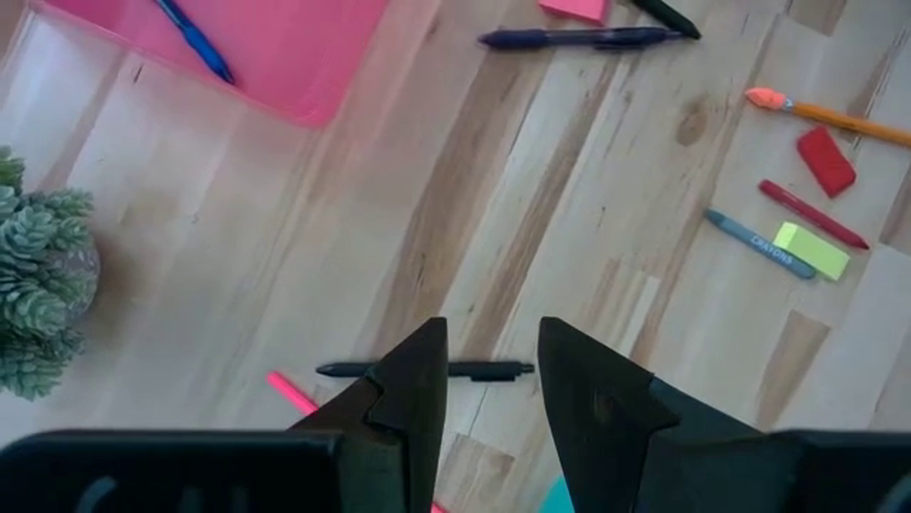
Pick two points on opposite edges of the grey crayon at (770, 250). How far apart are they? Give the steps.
Real size ≈ 9.1 cm
Opposite edges: (705, 212), (815, 277)
Size in the image = √((815 − 705)² + (277 − 212)²) = 128 px
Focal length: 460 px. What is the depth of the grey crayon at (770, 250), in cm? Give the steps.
Distance = focal length × real size ÷ size in the image = 460 × 9.1 ÷ 128 = 32.7 cm
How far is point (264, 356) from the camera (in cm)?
31.3
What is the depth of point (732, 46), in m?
0.33
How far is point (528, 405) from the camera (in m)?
0.32
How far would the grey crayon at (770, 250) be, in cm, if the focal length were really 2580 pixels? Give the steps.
Distance = focal length × real size ÷ size in the image = 2580 × 9.1 ÷ 128 = 183.4 cm
